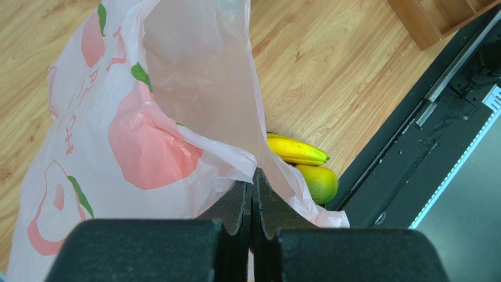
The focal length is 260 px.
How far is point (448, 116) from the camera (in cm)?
48.8
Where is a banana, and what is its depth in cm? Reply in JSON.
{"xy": [297, 151], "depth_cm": 35.6}
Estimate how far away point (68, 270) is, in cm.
3.0
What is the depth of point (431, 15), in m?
0.50
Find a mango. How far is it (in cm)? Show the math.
Pixel: (317, 182)
Opposite edges: (313, 166), (331, 200)
Apparent span = √((331 − 313)² + (200 − 166)²) = 38 px
True span ≈ 5.7 cm
Distance from the camera = focal length × true span ÷ apparent span = 260 × 5.7 ÷ 38 = 39.0 cm
